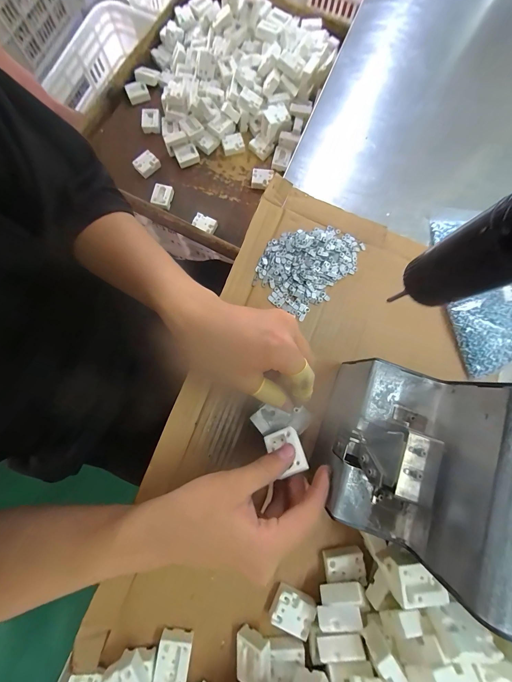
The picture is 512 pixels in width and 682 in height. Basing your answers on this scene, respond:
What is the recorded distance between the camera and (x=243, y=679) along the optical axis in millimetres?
237

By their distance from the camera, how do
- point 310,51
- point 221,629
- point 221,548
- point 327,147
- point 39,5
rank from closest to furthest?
point 221,548, point 221,629, point 327,147, point 310,51, point 39,5

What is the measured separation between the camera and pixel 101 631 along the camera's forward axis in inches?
9.74

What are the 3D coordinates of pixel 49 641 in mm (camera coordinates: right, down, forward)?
(-809, 1174, 1047)

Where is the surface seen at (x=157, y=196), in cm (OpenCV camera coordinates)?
(-16.7, -24.4, 43.8)

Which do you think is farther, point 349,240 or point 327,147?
point 327,147

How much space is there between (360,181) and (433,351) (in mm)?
226

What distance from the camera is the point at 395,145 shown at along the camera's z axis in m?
0.346

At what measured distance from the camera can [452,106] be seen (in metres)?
0.357

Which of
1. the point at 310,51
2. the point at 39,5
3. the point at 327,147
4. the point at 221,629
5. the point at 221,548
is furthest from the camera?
the point at 39,5

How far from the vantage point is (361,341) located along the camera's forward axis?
30.7cm

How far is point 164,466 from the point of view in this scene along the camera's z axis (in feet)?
0.873

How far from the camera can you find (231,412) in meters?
0.278

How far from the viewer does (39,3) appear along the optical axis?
782 mm

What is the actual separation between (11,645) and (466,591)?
173.3 centimetres

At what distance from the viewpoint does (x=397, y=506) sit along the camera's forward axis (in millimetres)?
201

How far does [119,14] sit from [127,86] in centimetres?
22.5

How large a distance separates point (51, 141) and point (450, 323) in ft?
1.468

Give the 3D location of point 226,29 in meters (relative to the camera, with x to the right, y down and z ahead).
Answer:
(-0.054, -0.550, 0.456)

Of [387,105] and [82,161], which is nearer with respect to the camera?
[82,161]

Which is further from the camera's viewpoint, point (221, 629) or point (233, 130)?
point (233, 130)

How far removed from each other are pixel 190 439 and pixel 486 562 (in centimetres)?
22.8

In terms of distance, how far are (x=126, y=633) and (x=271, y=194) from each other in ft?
1.516
